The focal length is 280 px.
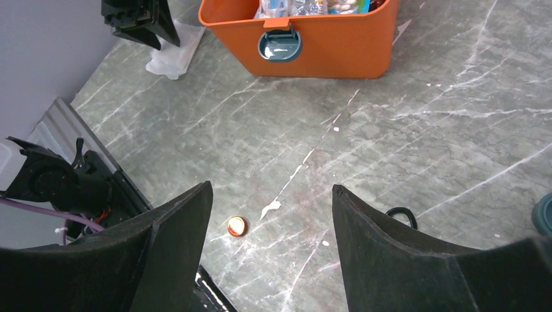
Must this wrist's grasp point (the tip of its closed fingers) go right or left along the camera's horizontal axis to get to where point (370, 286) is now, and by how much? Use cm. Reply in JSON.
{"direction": "right", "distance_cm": 3.2}

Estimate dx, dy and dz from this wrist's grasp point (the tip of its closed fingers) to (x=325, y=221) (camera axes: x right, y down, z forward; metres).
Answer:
(0.059, 0.061, 0.190)

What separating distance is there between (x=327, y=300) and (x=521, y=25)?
0.38 metres

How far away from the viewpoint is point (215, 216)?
396 mm

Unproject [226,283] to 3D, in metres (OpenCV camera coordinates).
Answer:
(-0.070, 0.166, 0.363)

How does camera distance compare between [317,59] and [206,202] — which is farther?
[317,59]

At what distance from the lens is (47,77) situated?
57.4cm

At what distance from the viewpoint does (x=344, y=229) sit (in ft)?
0.38

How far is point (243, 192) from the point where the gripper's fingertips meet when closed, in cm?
24.7

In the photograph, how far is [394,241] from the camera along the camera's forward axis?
7.4cm

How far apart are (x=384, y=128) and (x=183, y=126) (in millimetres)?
309

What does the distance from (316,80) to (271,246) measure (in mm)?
231

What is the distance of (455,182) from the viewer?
301 millimetres

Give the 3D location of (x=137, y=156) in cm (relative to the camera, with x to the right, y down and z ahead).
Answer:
(-24.5, 0.4, 48.1)

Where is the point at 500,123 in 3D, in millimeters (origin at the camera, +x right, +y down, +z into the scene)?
(237, -34, 301)

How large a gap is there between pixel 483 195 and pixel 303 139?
0.21 m

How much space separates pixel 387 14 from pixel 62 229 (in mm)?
589

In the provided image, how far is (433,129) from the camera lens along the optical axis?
0.32 meters

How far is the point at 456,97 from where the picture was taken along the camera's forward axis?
32.4 cm

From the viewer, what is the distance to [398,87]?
35.2cm

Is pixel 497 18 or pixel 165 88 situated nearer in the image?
pixel 497 18

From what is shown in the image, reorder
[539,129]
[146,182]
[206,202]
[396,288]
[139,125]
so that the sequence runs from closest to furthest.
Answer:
[396,288], [206,202], [539,129], [146,182], [139,125]

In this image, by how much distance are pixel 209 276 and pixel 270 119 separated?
22.9 cm

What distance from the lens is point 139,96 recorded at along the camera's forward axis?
52.1 cm

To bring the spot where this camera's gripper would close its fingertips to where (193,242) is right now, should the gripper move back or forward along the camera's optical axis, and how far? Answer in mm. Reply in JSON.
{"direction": "back", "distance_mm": 31}

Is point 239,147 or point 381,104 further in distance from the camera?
point 239,147

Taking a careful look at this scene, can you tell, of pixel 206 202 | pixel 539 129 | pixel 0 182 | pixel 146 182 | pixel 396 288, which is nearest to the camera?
pixel 396 288
